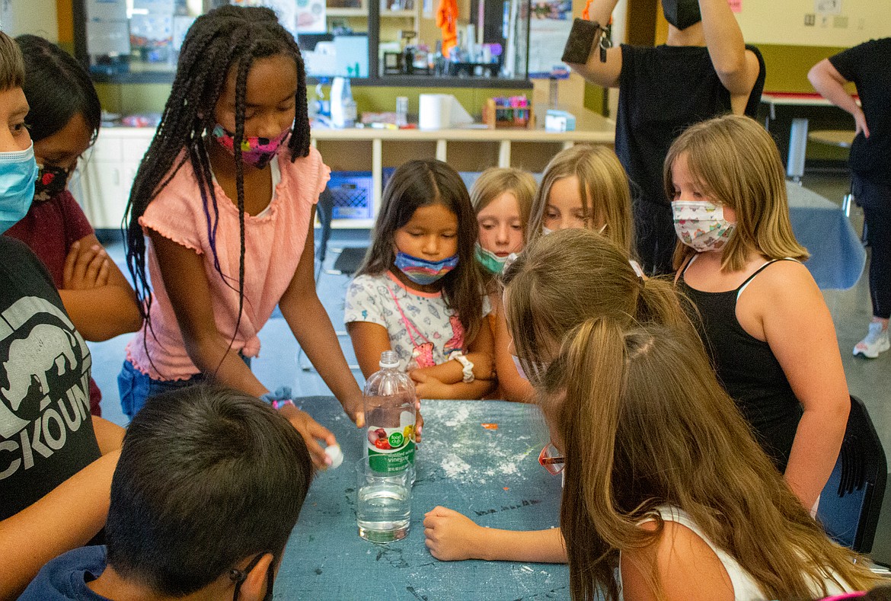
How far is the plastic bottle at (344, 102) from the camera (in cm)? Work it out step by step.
Edges: (341, 77), (342, 128)
Physical span ≈ 34.8 cm
Span in pixels = √((342 − 341)² + (128 − 77)²) = 51 px
Focal length ≈ 770 px
Distance = focal length × physical span / span in pixels = 770 × 34.8 / 51 = 525.4 cm
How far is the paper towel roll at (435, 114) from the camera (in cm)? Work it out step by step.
Edges: (434, 94), (434, 130)
Physical span ≈ 24.1 cm
Span in pixels = 130 − 94 = 36 px
Distance = focal length × physical span / span in pixels = 770 × 24.1 / 36 = 515.5 cm
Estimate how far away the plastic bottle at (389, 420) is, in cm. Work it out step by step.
Edges: (389, 350), (389, 474)
Physical span ≈ 22.0 cm
Span in pixels = 474 − 350 = 124 px
Distance = focal length × physical span / span in pixels = 770 × 22.0 / 124 = 136.6 cm
